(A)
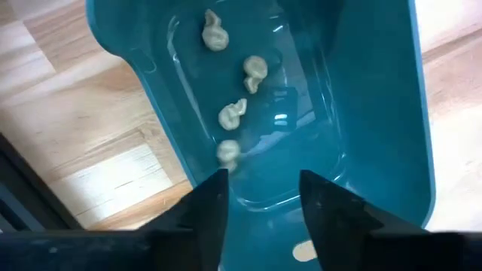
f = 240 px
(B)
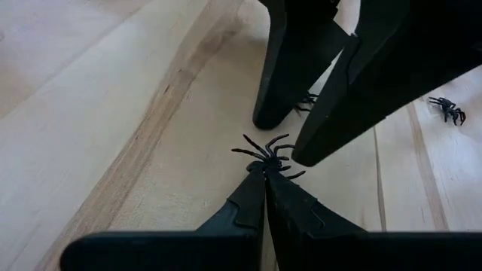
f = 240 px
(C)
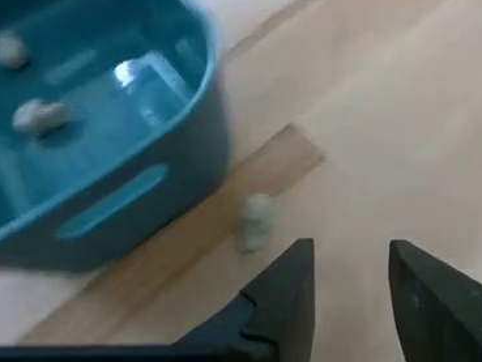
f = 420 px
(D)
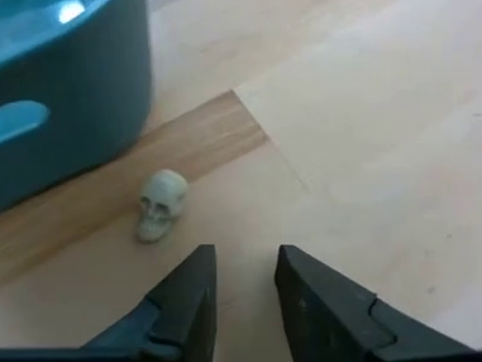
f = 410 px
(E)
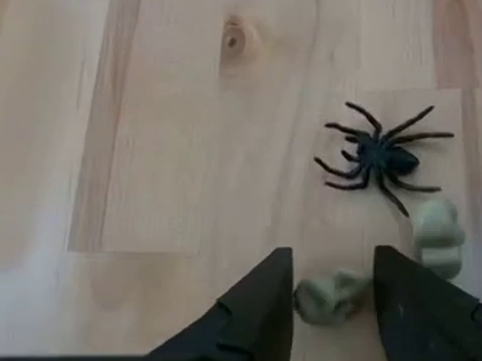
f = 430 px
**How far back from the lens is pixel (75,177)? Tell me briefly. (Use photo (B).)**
89 mm, roughly.

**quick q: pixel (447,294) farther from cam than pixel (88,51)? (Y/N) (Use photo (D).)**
Y

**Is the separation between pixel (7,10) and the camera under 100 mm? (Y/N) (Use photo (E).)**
N

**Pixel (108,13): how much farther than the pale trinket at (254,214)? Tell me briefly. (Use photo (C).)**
Just about 55 mm.

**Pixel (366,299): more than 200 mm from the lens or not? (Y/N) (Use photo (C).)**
N

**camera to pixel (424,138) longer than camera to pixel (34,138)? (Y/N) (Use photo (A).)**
N

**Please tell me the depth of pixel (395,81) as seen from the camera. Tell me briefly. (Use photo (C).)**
Approximately 171 mm.

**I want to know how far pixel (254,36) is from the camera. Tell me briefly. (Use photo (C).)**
197 mm or so.

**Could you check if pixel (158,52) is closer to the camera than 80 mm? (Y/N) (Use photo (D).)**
N

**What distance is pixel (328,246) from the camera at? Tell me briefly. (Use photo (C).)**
150 mm or so.

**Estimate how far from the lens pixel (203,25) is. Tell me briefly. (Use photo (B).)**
Depth: 167 mm.

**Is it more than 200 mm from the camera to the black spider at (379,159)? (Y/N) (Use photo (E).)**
N

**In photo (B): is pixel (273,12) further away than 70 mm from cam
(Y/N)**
Y

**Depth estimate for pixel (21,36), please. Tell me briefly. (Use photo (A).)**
Close to 124 mm.

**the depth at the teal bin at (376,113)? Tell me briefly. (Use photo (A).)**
I'd estimate 121 mm.

